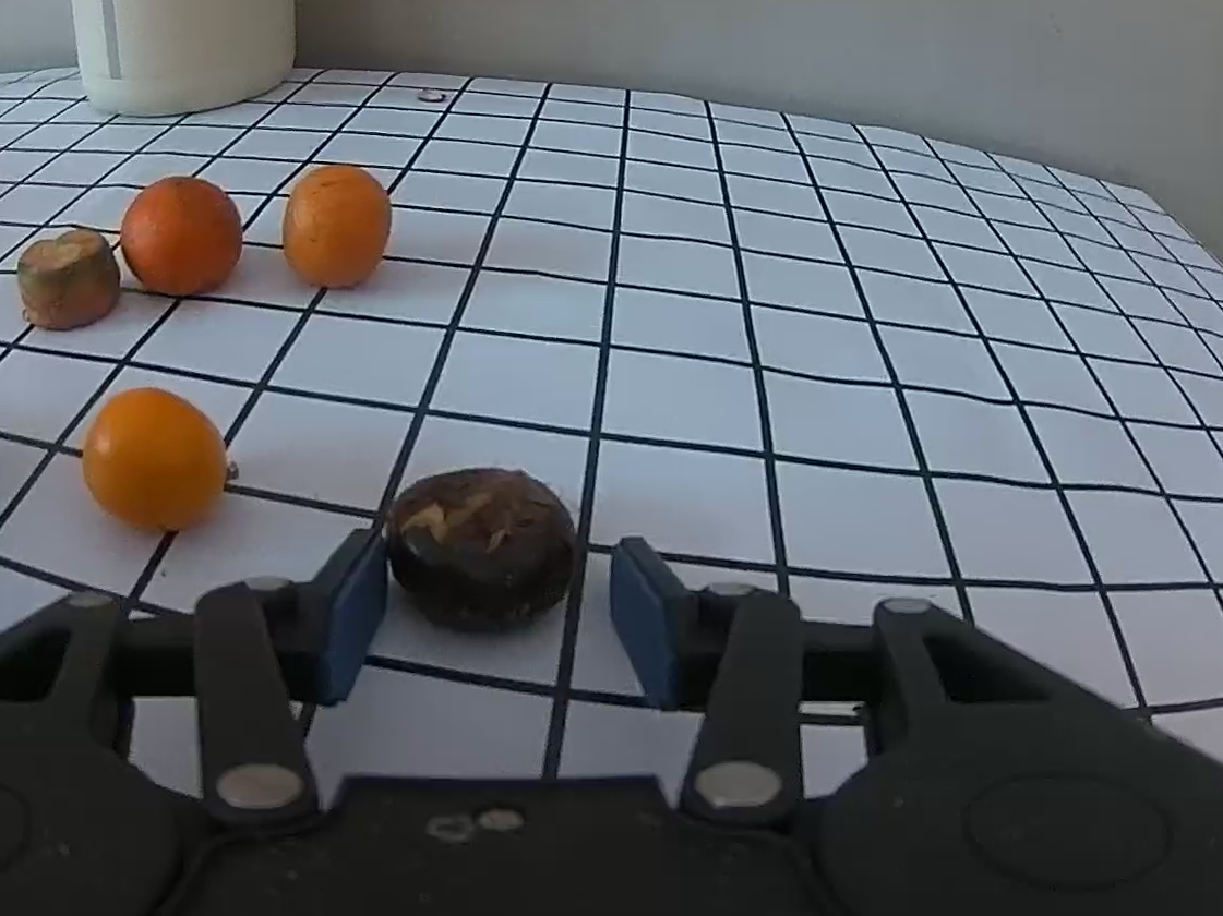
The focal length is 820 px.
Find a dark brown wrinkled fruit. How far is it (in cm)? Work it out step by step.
Pixel: (481, 545)
Opposite edges: (483, 468), (483, 634)
Apparent size = 634 - 468 = 166 px
True size: about 3.1 cm
Distance = focal length * true size / apparent size = 820 * 3.1 / 166 = 15.3 cm
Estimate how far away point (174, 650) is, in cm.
8.3
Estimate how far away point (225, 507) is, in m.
0.186
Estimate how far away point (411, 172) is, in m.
0.351
